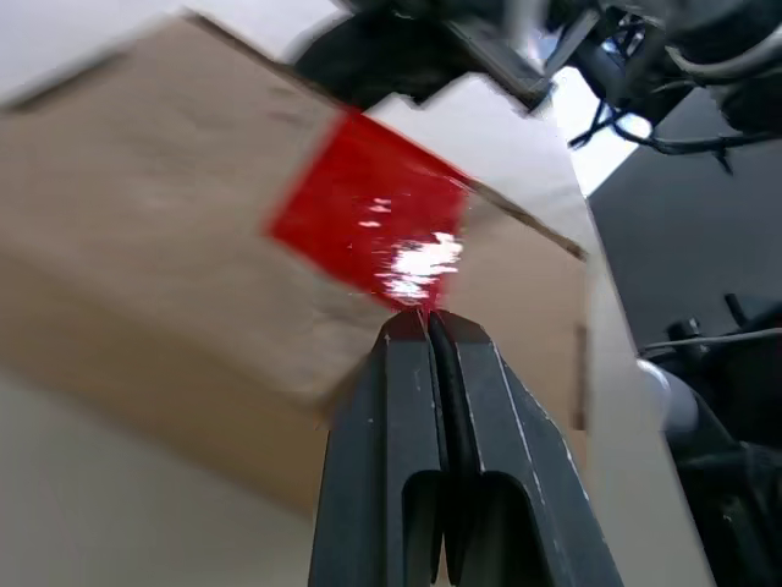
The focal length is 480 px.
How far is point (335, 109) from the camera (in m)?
0.151
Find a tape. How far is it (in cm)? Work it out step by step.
Location: (365, 220)
Opposite edges: (306, 170), (457, 261)
Apparent size = sqrt((457 - 306)^2 + (261 - 170)^2) = 176 px
Physical size ≈ 4.8 cm
Distance from the camera = focal length * physical size / apparent size = 480 * 4.8 / 176 = 13.1 cm
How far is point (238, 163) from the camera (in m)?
0.127
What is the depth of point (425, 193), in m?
0.139
